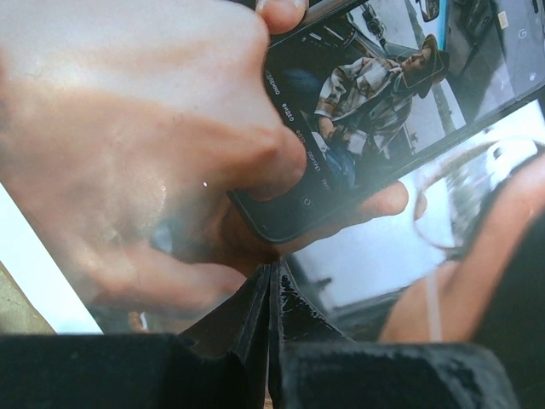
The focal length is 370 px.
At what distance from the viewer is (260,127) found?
0.137 metres

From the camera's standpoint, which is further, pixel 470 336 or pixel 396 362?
pixel 470 336

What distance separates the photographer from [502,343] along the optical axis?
0.168 metres

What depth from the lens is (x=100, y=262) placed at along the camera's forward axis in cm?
14.6

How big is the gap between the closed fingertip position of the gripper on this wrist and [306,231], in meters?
0.021

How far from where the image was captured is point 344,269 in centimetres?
15.3

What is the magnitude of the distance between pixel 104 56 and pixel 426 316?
0.166 m

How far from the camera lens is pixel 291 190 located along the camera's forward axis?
143mm

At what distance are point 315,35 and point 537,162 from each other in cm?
10.6

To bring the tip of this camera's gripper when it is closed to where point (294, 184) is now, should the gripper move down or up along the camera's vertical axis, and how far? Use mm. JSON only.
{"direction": "up", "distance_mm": 34}

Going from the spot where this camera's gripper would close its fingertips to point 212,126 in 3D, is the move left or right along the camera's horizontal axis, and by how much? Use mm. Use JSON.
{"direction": "left", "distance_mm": 22}

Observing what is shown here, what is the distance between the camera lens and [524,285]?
161 millimetres

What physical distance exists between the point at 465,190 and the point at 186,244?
0.116 meters

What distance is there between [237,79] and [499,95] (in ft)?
0.333

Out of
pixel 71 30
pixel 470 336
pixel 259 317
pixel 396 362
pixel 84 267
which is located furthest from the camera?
pixel 470 336

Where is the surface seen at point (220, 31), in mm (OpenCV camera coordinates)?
(-18, -60, 128)

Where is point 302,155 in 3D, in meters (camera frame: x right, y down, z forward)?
(0.012, -0.019, 0.140)

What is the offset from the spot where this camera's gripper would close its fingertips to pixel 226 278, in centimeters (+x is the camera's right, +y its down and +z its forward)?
(-1.9, 0.4, 0.3)

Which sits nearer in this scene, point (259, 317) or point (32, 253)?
point (259, 317)

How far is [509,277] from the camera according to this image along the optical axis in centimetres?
15.9

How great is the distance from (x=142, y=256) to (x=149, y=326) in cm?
3.1

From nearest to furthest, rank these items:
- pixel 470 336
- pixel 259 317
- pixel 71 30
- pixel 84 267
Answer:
pixel 259 317 < pixel 71 30 < pixel 84 267 < pixel 470 336

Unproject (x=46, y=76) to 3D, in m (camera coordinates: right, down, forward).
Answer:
(-0.077, -0.044, 0.128)

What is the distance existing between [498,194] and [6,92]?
0.623ft

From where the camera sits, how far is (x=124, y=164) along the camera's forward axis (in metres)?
0.137

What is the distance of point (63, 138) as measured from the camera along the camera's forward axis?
13.3 centimetres
